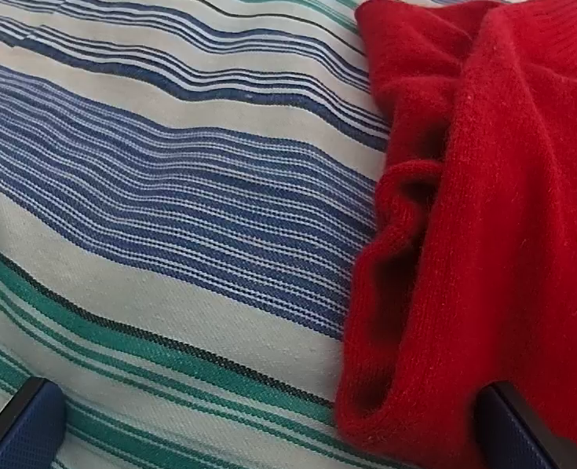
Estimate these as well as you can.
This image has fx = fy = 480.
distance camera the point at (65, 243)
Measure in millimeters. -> Roughly 115 mm
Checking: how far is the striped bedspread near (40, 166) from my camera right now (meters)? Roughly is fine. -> Roughly 0.13 m
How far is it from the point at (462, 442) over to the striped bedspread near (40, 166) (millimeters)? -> Roughly 137 mm
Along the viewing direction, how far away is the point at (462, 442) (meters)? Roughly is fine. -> Roughly 0.10 m
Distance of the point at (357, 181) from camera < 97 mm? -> No
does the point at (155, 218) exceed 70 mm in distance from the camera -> Yes
